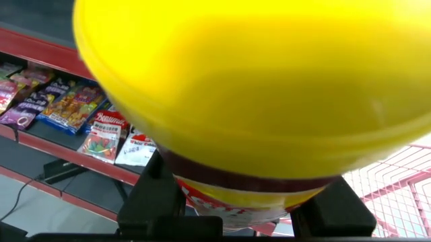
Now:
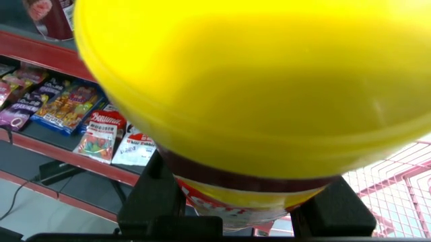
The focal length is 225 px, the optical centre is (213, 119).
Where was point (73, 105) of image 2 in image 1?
[78, 105]
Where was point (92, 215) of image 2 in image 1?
[94, 215]
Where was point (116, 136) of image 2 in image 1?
[120, 137]
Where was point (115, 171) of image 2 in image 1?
[118, 171]
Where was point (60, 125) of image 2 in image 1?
[65, 124]
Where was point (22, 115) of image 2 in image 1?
[28, 114]
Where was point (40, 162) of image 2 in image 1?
[44, 161]
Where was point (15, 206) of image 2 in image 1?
[19, 204]
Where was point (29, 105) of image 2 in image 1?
[35, 104]
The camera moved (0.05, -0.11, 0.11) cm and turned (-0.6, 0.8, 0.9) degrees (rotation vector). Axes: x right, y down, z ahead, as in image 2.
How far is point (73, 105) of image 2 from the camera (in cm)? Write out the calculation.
In image 1: (78, 105)
Lens distortion: small
Corrected for the turn = (78, 105) rotated by (0.6, -0.8, -0.9) degrees = (73, 105)
Parallax in x = 73 − 73 = 0 px, too small to triangulate
Depth ≈ 77.4 cm
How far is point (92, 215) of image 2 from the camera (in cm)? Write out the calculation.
In image 1: (94, 215)
Lens distortion: small
Corrected for the turn = (94, 215) rotated by (0.6, -0.8, -0.9) degrees = (92, 215)
Parallax in x = 92 − 92 = 0 px, too small to triangulate
Depth ≈ 106.3 cm
